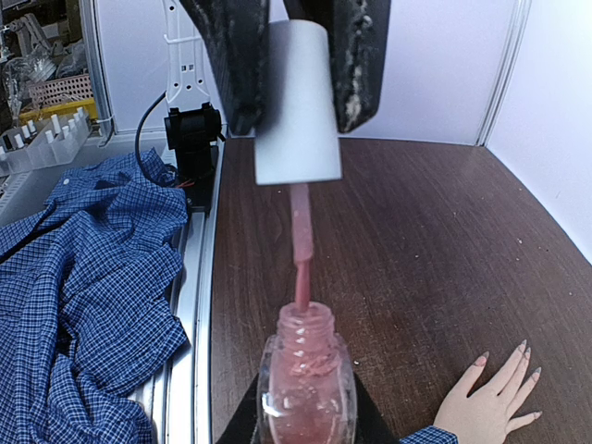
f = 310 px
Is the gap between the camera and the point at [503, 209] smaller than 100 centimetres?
Yes
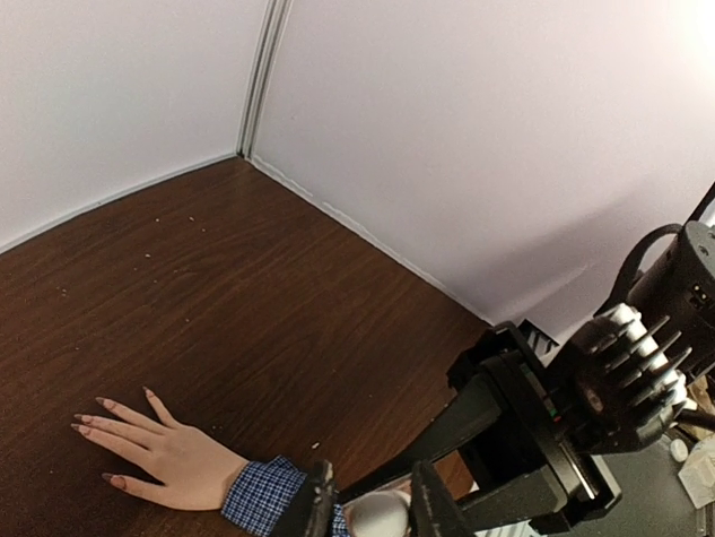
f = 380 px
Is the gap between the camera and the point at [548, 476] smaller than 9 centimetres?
No
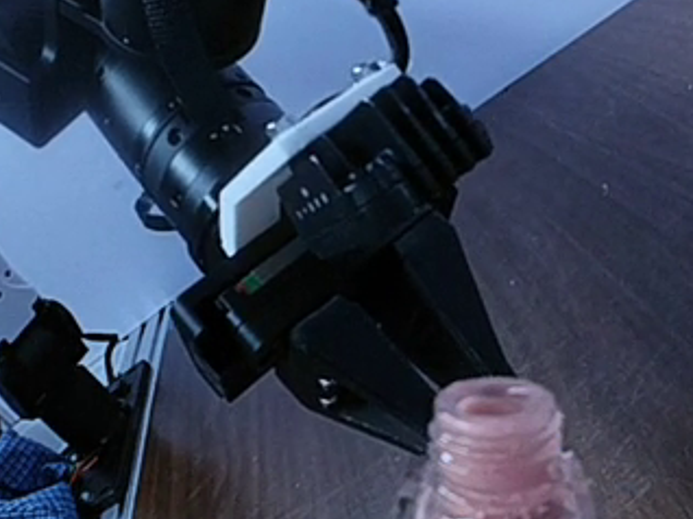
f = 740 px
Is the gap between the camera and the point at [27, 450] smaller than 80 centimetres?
Yes
